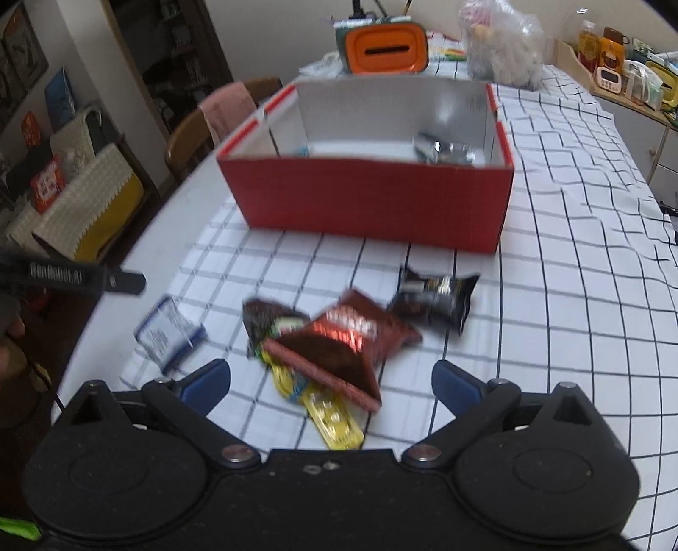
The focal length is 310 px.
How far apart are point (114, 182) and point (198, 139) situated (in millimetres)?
1271

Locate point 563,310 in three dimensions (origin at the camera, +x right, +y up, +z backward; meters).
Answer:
(0.214, -0.021, -0.235)

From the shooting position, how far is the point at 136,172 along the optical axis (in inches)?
63.86

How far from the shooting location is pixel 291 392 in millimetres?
239

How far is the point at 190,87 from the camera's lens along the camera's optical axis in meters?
2.575

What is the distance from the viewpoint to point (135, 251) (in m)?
0.413

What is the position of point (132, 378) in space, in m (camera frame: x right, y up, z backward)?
(-0.215, -0.097, -0.281)

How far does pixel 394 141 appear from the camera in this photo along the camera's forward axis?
428mm

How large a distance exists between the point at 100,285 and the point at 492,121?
1.294ft

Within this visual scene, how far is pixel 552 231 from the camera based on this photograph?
0.288 meters

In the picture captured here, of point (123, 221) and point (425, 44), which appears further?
point (123, 221)

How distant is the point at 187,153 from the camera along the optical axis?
645 mm

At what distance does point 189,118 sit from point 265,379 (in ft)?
2.308

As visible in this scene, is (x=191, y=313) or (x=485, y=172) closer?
(x=485, y=172)

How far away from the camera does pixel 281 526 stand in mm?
38

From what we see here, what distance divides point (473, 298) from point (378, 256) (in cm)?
10.2

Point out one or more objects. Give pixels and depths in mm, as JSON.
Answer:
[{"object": "red-brown packet", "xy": [339, 343], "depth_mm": 200}, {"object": "silver packet", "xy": [445, 151], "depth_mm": 310}, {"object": "red box", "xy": [369, 204], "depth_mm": 279}, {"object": "pink towel", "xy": [225, 110], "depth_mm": 709}, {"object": "orange tissue box", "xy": [386, 49], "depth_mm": 533}, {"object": "filled plastic bag", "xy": [504, 51], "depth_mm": 450}]
